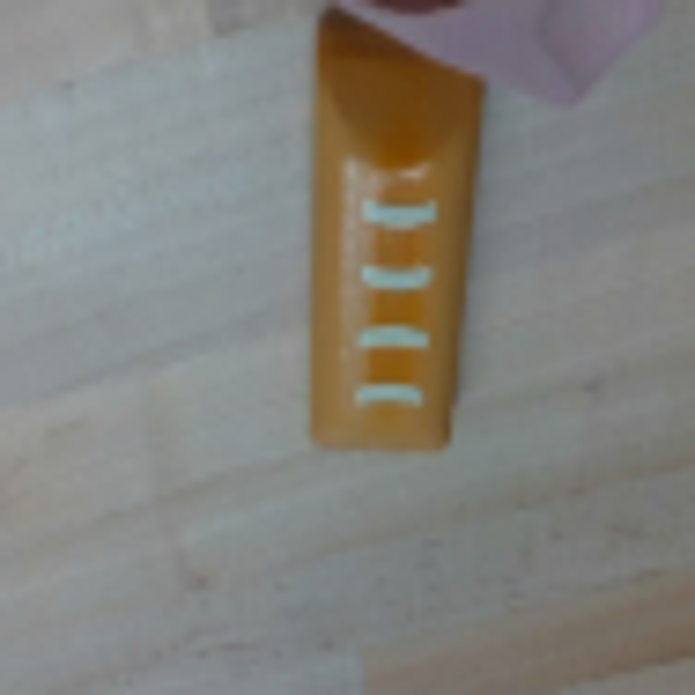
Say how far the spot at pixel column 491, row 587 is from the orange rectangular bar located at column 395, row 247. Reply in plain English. approx 120 millimeters
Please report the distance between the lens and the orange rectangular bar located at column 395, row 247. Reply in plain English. The depth is 255 millimeters.
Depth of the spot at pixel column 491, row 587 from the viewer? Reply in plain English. That's 329 millimeters.
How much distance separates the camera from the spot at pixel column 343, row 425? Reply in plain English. The depth is 277 millimeters.
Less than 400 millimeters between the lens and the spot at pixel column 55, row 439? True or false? true
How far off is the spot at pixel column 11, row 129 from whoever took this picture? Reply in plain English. It's 263 millimeters away.
